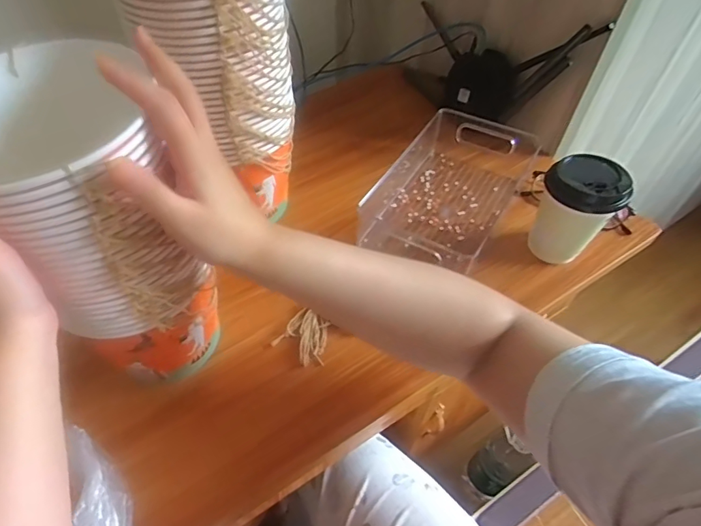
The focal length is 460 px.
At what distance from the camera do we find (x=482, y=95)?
0.781m

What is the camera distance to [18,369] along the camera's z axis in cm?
25.4

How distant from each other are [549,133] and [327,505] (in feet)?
2.088

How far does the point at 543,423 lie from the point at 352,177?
1.957 feet

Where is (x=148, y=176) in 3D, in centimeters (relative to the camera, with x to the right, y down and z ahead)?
(-12.5, -5.3, 27.3)

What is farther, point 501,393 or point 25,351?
point 501,393

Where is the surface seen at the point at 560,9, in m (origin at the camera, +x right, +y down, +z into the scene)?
(0.267, -0.327, 0.644)

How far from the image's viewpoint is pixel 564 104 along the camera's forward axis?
2.292 ft

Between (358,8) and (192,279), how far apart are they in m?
0.820

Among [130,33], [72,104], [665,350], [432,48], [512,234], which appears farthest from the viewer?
[665,350]

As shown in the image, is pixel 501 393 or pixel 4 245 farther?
pixel 501 393

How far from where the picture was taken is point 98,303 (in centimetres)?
33.6

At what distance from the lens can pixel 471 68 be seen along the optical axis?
77.4 cm

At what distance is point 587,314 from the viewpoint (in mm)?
1406

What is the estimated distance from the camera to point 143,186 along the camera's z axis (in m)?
0.272

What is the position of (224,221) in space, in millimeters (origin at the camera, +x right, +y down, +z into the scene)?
(-91, -29, 320)

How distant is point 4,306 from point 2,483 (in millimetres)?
101

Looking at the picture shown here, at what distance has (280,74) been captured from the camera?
49.6cm

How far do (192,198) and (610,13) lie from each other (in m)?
0.570

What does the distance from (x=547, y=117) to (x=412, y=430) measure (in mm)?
561

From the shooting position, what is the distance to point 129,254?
313 millimetres

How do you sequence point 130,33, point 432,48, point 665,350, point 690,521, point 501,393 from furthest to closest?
point 665,350, point 432,48, point 130,33, point 501,393, point 690,521

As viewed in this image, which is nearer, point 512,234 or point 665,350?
point 512,234
